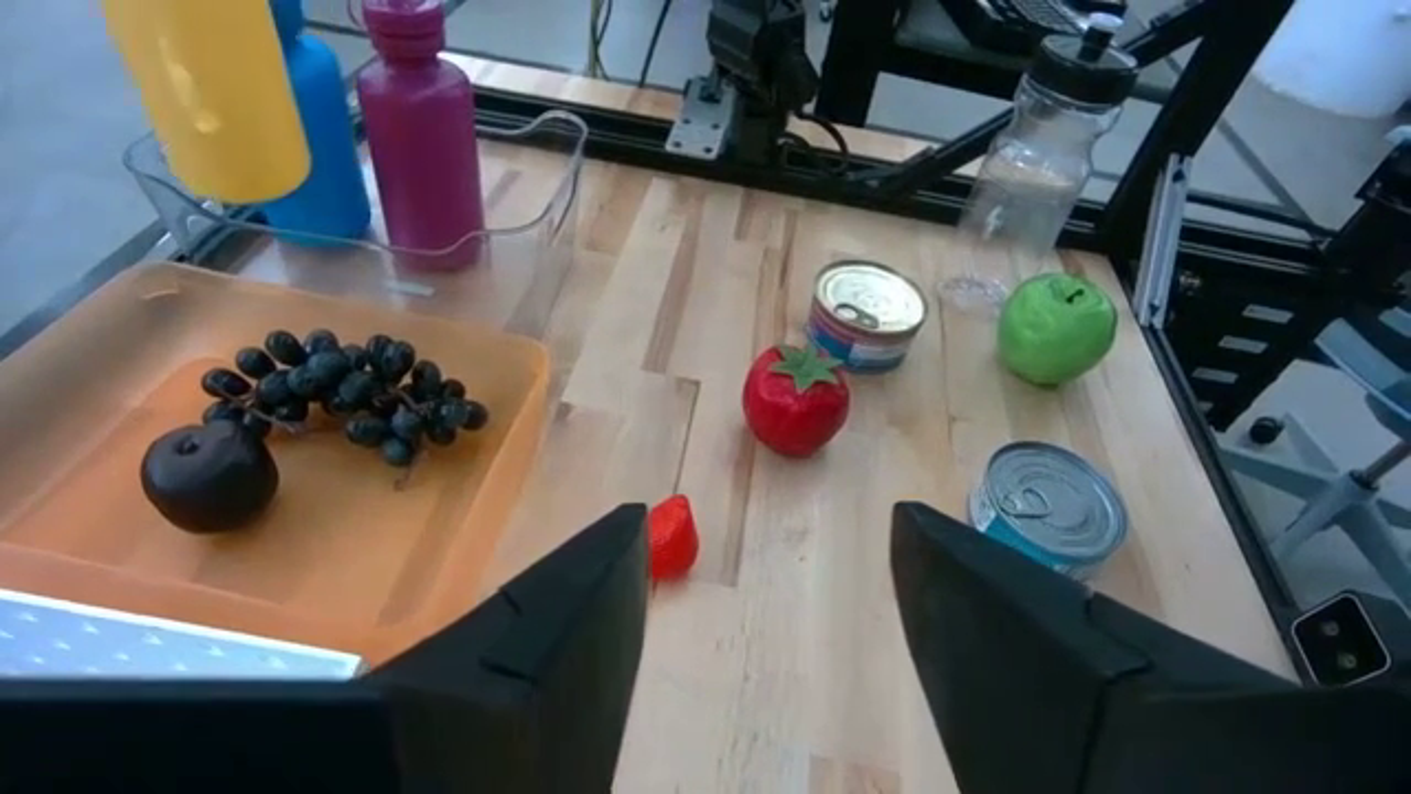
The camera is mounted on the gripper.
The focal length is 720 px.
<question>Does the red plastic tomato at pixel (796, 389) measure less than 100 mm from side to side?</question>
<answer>Yes</answer>
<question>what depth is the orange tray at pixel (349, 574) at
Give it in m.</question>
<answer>0.365 m</answer>
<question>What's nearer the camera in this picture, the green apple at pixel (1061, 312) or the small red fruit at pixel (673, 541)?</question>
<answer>The small red fruit</answer>
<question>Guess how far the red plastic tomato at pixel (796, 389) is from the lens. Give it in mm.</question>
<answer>422 mm</answer>
